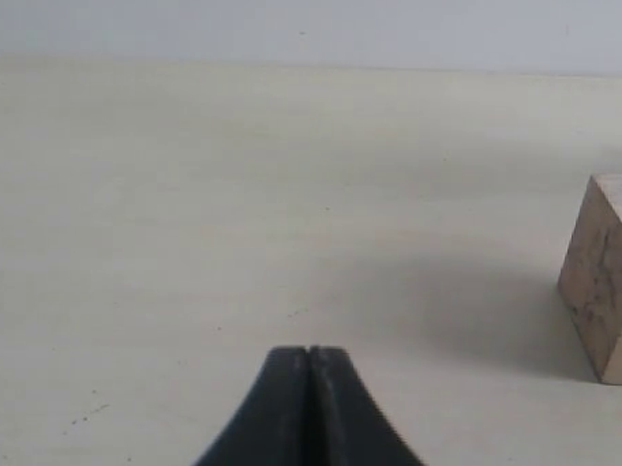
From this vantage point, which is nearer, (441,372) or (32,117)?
(441,372)

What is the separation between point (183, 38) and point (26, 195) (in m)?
0.263

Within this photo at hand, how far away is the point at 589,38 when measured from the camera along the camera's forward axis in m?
0.641

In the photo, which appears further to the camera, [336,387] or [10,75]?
[10,75]

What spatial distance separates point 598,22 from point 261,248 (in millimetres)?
419

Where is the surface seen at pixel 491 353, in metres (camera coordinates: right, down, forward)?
(0.094, 0.063, 0.352)

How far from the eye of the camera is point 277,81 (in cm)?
64.0

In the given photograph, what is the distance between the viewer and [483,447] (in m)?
0.307

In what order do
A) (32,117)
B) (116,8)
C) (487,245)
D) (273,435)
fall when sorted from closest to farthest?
(273,435), (487,245), (32,117), (116,8)

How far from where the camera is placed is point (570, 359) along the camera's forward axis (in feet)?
1.148

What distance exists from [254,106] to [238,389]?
32.0 centimetres

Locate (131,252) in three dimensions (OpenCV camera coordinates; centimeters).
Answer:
(-11.3, 1.2, 42.3)

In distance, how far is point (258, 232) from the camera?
1.443ft

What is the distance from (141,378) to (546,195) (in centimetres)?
30.3

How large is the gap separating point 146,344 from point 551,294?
0.752 ft

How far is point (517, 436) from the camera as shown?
1.022 ft

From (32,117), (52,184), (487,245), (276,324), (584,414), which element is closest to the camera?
(584,414)

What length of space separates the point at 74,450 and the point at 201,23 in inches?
18.11

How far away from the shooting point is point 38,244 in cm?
43.0

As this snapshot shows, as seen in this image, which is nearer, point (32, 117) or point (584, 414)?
point (584, 414)

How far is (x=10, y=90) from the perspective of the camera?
61.6 centimetres

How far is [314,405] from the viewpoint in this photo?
9.6cm

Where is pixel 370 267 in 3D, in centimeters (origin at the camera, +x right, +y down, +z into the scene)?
(3.6, 2.1, 41.0)
